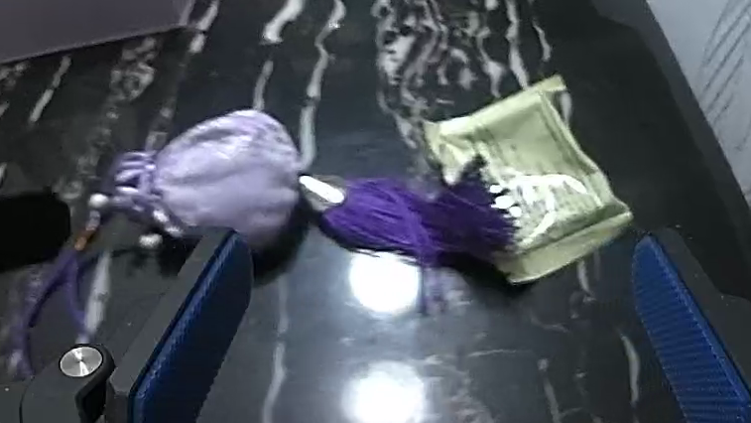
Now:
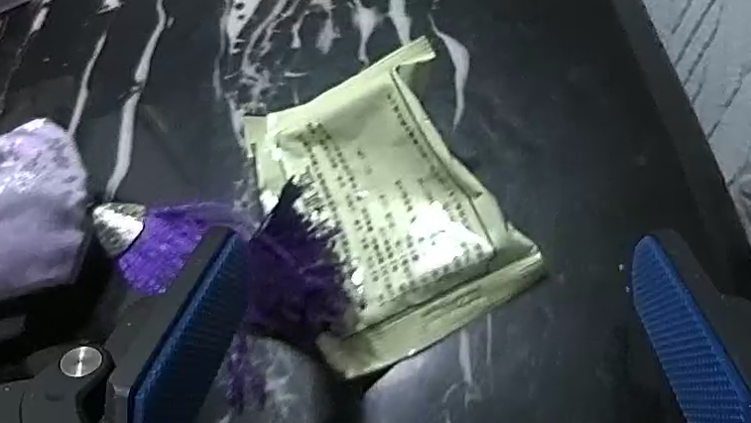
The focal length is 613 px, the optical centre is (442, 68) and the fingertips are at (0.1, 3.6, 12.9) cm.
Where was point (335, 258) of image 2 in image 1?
[506, 204]
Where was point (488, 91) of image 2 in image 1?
[586, 121]
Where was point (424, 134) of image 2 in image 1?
[562, 134]
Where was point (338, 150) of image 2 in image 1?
[497, 145]
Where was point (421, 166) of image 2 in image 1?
[557, 154]
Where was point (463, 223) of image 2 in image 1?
[585, 189]
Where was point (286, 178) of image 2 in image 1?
[461, 160]
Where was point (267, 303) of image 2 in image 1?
[457, 234]
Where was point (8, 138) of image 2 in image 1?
[227, 120]
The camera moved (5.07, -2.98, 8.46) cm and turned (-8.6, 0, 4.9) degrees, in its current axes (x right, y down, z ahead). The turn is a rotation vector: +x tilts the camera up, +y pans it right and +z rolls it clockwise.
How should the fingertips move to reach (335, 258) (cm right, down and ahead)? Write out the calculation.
Same point in image 1: (506, 204)
Lens distortion: small
Without the rotation = (506, 204) rotated by (8.6, 0, -4.9) degrees = (512, 104)
Parallax in x = 512 − 335 = 177 px
Pixels from centre = 512 − 442 = 70 px
Depth = (focal length × move right − pixels from centre × move ahead) ÷ parallax = (613 × 5.07 − 70 × 8.46) ÷ 177 = (3107.91 − 592.2) ÷ 177 = 2515.71 ÷ 177 = 14.2 cm
Right of the camera ≈ -2.6 cm
Down from the camera ≈ 4.6 cm
From the fingertips = (right, down, depth) − fingertips = (-2.6, 4.6, 14.2) − (0.1, 3.6, 12.9) = (-2.7, 1.0, 1.3) cm
If I closed now, would that point be between the fingertips? maybe
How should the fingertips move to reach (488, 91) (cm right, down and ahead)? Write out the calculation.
Same point in image 1: (586, 121)
Lens distortion: small
Without the rotation = (586, 121) rotated by (8.6, 0, -4.9) degrees = (586, 16)
Parallax in x = 586 − 488 = 98 px
Pixels from centre = 586 − 442 = 144 px
Depth = (focal length × move right − pixels from centre × move ahead) ÷ parallax = (613 × 5.07 − 144 × 8.46) ÷ 98 = (3107.91 − 1218.24) ÷ 98 = 1889.67 ÷ 98 = 19.3 cm
Right of the camera = (x − centre x) × depth ÷ focal length = (488 − 442) × 19.3 ÷ 613 = 1.4 cm
Down from the camera = (y − centre y) × depth ÷ focal length = (91 − 68) × 19.3 ÷ 613 = 0.7 cm
From the fingertips = (right, down, depth) − fingertips = (1.4, 0.7, 19.3) − (0.1, 3.6, 12.9) = (1.3, -2.9, 6.4) cm
If I closed now, would that point be between the fingertips? no
